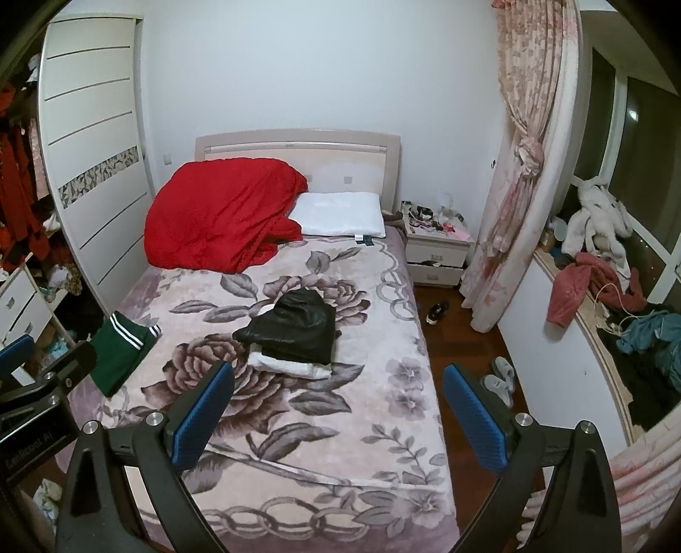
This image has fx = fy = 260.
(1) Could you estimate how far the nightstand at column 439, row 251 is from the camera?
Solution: ~7 ft
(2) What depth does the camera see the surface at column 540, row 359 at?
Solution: ~4 ft
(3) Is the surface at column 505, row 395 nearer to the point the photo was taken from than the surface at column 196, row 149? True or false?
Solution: True
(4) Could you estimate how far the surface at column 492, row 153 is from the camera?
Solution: ~6 ft
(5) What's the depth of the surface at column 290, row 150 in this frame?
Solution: ~6 ft
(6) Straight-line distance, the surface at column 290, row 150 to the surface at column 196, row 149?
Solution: ~3 ft
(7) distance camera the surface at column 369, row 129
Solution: ~5 ft
